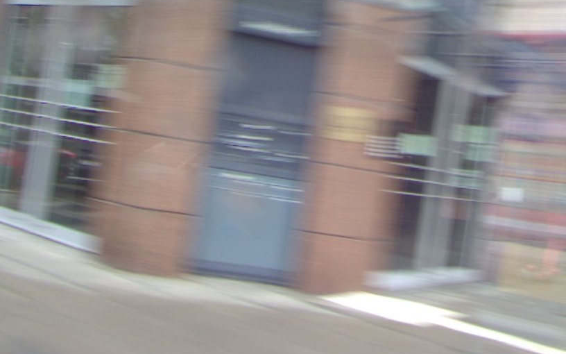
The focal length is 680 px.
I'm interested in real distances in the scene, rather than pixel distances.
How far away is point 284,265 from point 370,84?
76.0 inches

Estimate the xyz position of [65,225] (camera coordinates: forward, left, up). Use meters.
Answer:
(9.30, 2.67, -0.59)

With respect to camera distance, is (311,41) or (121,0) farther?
(121,0)

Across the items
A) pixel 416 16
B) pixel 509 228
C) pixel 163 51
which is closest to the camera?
pixel 416 16

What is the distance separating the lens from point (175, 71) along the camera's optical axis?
21.8 feet

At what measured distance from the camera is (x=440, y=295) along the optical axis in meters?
7.81

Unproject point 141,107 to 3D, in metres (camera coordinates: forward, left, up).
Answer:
(6.69, 1.26, 0.62)

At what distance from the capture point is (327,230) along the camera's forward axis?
672cm

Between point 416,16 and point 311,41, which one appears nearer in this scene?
point 416,16

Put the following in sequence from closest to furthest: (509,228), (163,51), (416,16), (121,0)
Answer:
(416,16), (163,51), (121,0), (509,228)

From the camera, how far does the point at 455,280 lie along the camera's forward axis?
8.63 m

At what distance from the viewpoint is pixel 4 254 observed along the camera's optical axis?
7131mm

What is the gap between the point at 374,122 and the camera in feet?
21.9

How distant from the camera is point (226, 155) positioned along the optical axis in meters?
6.81

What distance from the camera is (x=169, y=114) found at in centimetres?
665

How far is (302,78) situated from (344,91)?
444 millimetres

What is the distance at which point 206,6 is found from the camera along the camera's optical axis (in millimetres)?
6613

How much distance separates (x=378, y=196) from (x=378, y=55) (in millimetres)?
1359

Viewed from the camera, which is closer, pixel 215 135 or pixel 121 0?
pixel 215 135

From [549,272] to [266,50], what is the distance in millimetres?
4715

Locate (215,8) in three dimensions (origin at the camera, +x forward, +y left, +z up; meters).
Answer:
(6.63, 0.60, 1.52)

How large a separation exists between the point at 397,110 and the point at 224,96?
5.66ft

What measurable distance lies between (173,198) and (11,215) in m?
2.64
